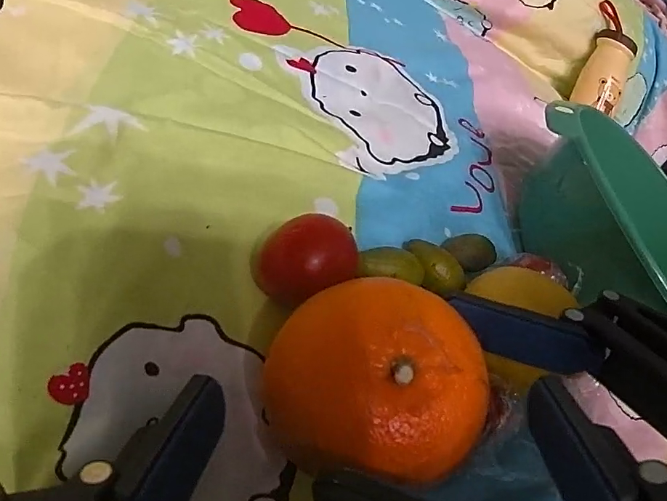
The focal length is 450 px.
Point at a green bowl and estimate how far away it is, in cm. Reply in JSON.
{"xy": [600, 209], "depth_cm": 20.6}
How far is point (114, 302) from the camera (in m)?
0.11
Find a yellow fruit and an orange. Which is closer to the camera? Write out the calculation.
Yellow fruit: pixel (519, 287), depth ≈ 17.2 cm
Orange: pixel (374, 372), depth ≈ 10.2 cm
Compare the depths: 10.2 < 17.2
Closer to the camera: orange
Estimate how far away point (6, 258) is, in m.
0.10
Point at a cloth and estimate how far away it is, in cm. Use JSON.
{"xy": [128, 31], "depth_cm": 16.1}
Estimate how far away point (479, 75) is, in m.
0.37
